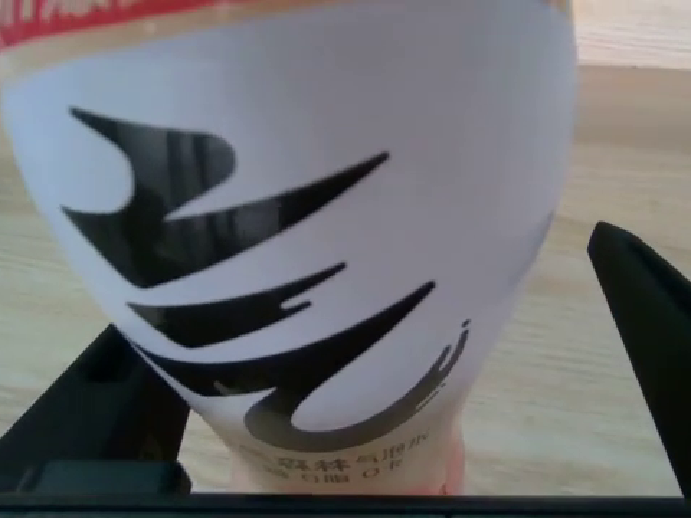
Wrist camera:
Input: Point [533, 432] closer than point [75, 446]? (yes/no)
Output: No.
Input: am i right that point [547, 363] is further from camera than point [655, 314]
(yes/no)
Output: Yes.
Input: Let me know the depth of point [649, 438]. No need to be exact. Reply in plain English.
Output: Point [649, 438] sits about 167 millimeters away.
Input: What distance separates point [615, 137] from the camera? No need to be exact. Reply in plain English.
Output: Maybe 297 millimeters.
